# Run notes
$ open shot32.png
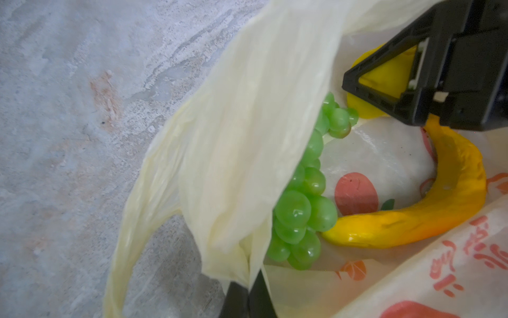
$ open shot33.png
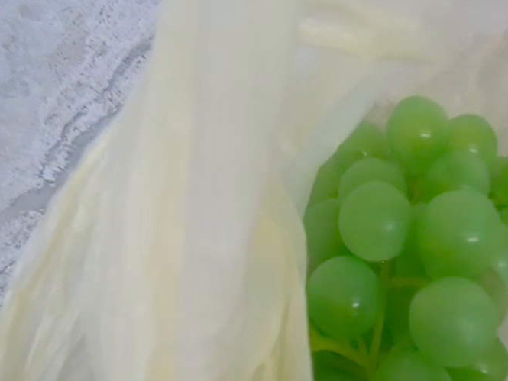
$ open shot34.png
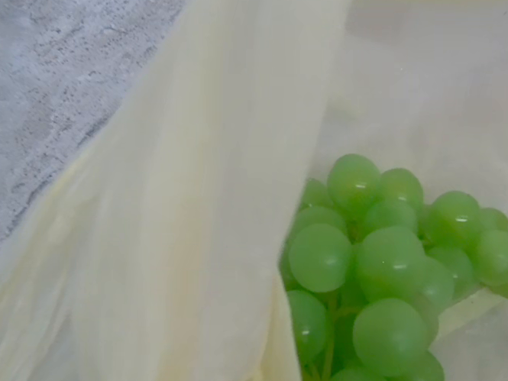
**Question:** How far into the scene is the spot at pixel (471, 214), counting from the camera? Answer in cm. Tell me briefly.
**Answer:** Approximately 17 centimeters.

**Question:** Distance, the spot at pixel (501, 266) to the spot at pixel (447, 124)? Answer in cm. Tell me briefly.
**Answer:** Best guess: 9 centimeters.

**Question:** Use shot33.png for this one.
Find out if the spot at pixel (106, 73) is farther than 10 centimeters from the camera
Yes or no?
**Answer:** yes

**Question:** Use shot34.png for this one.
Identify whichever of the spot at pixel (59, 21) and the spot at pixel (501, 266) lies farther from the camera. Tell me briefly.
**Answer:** Looks like the spot at pixel (59, 21).

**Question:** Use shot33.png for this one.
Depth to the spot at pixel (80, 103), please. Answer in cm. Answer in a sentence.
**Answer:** Its depth is about 21 centimeters.

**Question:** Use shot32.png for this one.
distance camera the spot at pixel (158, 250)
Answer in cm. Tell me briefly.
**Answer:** 13 centimeters from the camera.

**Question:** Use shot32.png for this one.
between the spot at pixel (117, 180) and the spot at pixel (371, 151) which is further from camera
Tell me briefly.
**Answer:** Looks like the spot at pixel (371, 151).

